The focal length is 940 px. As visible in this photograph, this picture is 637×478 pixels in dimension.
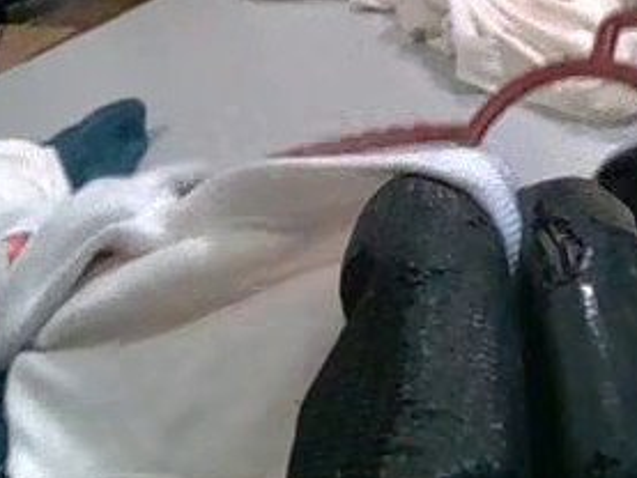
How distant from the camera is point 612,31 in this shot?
455mm

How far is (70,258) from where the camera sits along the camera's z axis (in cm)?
29.7

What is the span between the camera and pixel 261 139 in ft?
1.75

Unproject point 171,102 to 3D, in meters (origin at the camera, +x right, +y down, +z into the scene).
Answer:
(-0.097, -0.092, 0.633)

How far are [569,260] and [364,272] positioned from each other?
0.056 ft

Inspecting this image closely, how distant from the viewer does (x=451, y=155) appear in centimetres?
9.6

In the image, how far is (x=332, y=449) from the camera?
0.210ft

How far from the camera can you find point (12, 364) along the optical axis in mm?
292

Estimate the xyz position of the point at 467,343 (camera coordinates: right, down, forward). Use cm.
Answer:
(1.1, 0.7, 6.5)

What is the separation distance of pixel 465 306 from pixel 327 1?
683mm

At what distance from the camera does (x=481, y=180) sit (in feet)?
0.29

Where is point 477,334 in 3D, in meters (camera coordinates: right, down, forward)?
(0.011, 0.007, 0.066)

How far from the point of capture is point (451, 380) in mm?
63

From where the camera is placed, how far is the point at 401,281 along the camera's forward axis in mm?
73
